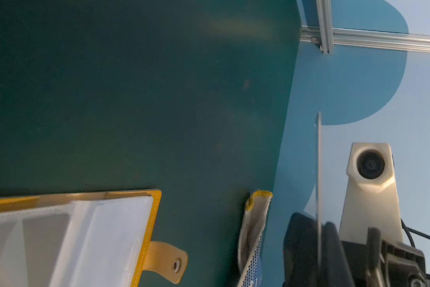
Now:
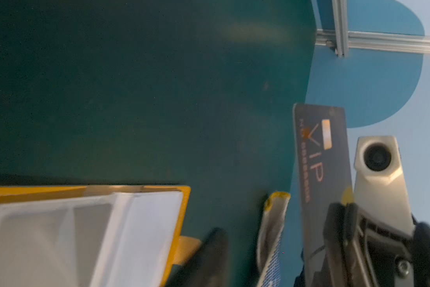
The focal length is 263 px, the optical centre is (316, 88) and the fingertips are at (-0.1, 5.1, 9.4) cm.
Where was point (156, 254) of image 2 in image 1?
[122, 262]
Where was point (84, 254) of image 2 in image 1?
[37, 267]
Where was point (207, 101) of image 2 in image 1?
[181, 102]
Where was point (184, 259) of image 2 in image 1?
[155, 265]
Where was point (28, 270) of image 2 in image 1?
out of view
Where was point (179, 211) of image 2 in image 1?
[150, 217]
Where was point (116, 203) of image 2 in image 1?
[75, 212]
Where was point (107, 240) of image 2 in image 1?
[65, 251]
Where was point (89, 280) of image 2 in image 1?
out of view
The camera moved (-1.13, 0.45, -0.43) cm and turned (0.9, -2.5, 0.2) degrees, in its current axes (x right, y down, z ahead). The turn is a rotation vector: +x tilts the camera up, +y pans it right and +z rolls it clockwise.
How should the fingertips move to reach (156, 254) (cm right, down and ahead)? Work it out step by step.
In image 1: (122, 262)
Lens distortion: small
Corrected for the turn = (122, 262) rotated by (-0.9, 2.5, -0.2) degrees = (138, 263)
Parallax in x = 138 - 156 = -18 px
Pixels from centre = 138 - 316 = -178 px
Depth = (focal length * move right - pixels from centre * move ahead) / parallax = (263 * (-1.13) - (-178) * (-0.43)) / (-18) = (-297.19 - 76.54) / (-18) = -373.73 / (-18) = 20.8 cm
Right of the camera: about -12.7 cm
Down from the camera: about 12.2 cm
Offset = (right, down, depth) - fingertips = (-12.7, 12.2, 20.8) - (-0.1, 5.1, 9.4) = (-12.6, 7.1, 11.4) cm
Between the fingers? no
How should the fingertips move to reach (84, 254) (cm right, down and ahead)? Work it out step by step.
In image 1: (37, 267)
Lens distortion: small
Corrected for the turn = (37, 267) rotated by (-0.9, 2.5, -0.2) degrees = (58, 266)
Parallax in x = 58 - 84 = -26 px
Pixels from centre = 58 - 316 = -258 px
Depth = (focal length * move right - pixels from centre * move ahead) / parallax = (263 * (-1.13) - (-258) * (-0.43)) / (-26) = (-297.19 - 110.94) / (-26) = -408.13 / (-26) = 15.7 cm
Right of the camera: about -13.9 cm
Down from the camera: about 9.2 cm
Offset = (right, down, depth) - fingertips = (-13.9, 9.2, 15.7) - (-0.1, 5.1, 9.4) = (-13.8, 4.1, 6.3) cm
Between the fingers? no
